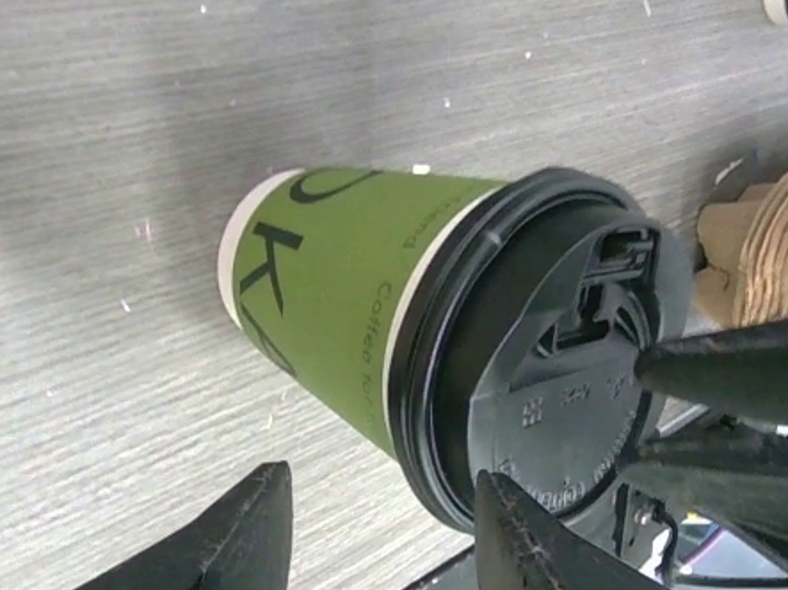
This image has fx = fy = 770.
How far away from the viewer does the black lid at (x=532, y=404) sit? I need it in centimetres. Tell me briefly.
16.8 cm, roughly.
